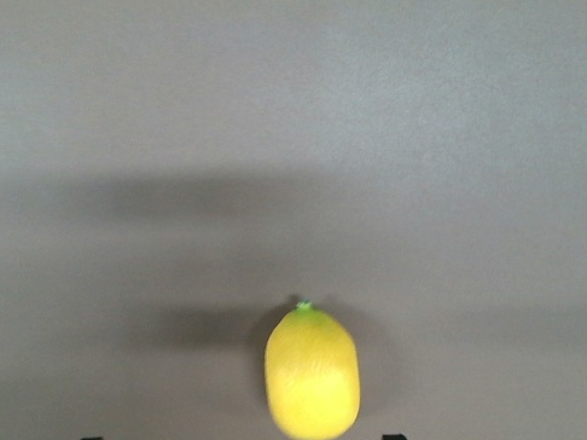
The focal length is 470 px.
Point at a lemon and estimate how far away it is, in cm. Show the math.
Position in the image: (312, 374)
Edges: (263, 372), (359, 372)
Apparent size = 359 - 263 = 96 px
True size ≈ 5.7 cm
Depth = focal length * true size / apparent size = 470 * 5.7 / 96 = 27.9 cm
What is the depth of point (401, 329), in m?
0.318
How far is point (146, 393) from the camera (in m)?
0.342
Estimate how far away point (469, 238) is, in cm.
30.1
